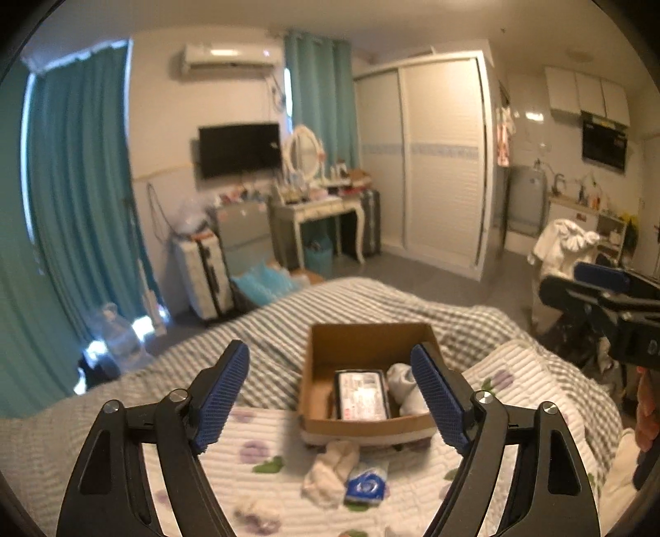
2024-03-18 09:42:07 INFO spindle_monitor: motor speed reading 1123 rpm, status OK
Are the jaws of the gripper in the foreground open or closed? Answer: Open
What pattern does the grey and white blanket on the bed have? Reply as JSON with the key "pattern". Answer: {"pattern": "checked"}
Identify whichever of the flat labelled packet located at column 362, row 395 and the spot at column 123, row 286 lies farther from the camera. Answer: The spot at column 123, row 286 is deeper.
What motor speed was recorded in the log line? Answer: The recorded motor speed was 1123 rpm.
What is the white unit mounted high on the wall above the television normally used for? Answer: Cooling or heating the room
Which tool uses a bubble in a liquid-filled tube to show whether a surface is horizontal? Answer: A spirit level
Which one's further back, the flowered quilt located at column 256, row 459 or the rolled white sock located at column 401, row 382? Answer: The rolled white sock is more distant.
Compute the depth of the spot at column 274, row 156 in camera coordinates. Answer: Approximately 199.0 centimeters.
